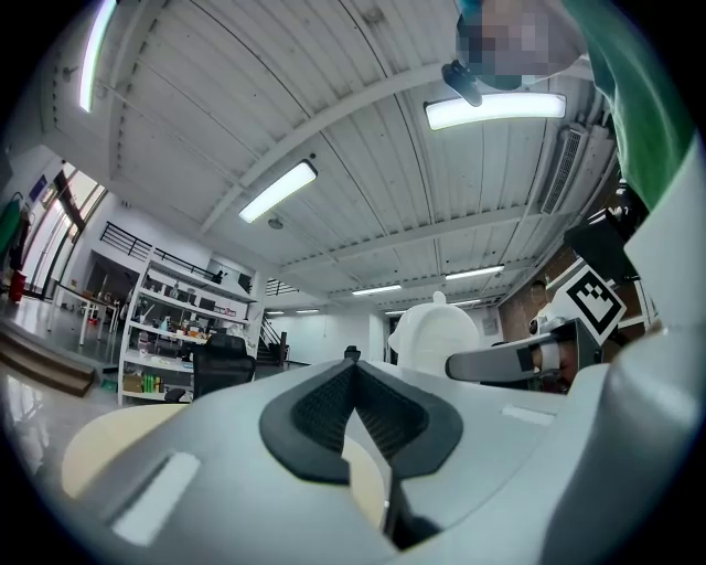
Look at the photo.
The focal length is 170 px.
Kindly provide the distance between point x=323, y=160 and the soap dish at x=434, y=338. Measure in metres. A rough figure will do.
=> 1.9 m
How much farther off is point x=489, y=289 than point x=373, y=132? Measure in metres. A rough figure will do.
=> 3.0 m
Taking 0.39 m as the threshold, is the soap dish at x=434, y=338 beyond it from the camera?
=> nope
